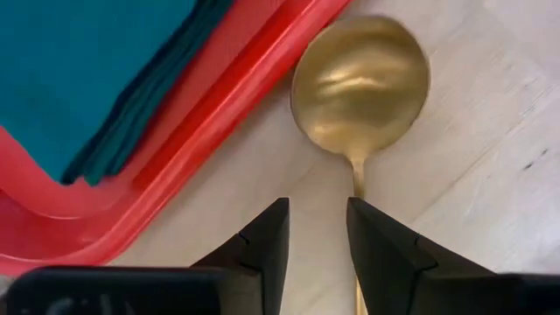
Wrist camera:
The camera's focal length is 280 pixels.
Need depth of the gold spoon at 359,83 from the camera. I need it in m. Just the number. 0.103
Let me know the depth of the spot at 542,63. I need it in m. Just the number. 0.107
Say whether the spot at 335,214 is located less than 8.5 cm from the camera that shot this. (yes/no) no
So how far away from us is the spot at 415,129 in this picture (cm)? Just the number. 11.6
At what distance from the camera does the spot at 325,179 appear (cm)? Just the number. 12.3
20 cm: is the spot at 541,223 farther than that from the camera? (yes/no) no
